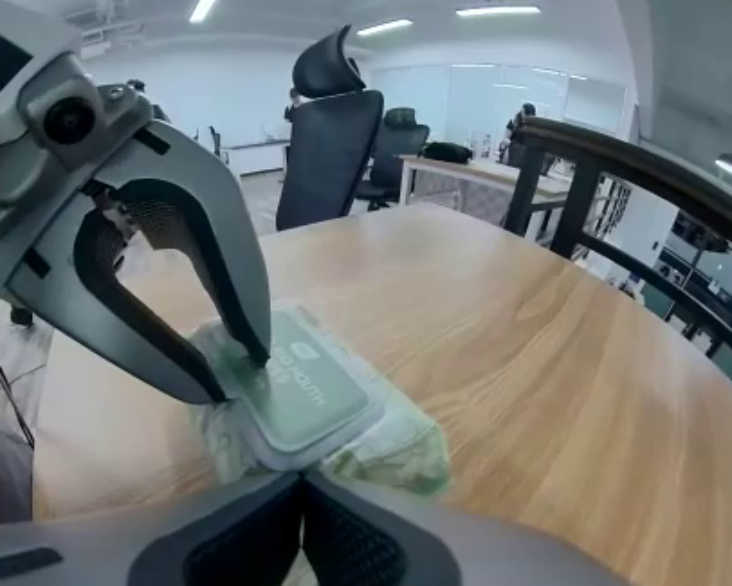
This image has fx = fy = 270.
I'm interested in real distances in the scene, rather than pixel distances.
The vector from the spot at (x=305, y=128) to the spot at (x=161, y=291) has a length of 75.0 cm.
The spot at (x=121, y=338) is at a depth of 7.5 cm.
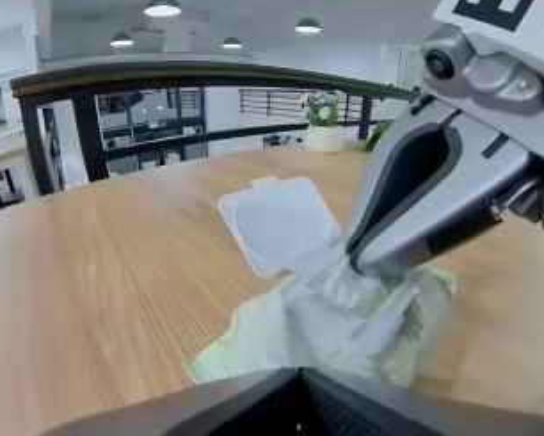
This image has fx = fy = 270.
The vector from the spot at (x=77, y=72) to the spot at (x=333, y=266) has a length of 76.9 cm.
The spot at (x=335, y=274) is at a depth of 14.7 cm.
